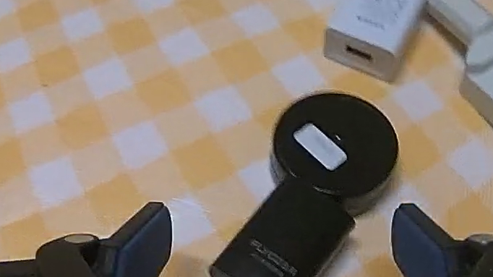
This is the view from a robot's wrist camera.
**Question:** If the camera stays put, does the round black puck @ (x=334, y=142) need to go right or left to end up horizontally centred?
[A] right
[B] left
**Answer:** B

**Question:** Is a finger opening of 8 centimetres too small for the round black puck @ (x=334, y=142)?
[A] Yes
[B] No
**Answer:** B

**Question:** Assuming the round black puck @ (x=334, y=142) stays put, should the white charger @ (x=374, y=22) be carried down or up in the picture to reach it?
[A] down
[B] up
**Answer:** A

**Question:** Would moving the white charger @ (x=374, y=22) left or right bring it to the horizontal centre of the image?
[A] right
[B] left
**Answer:** B

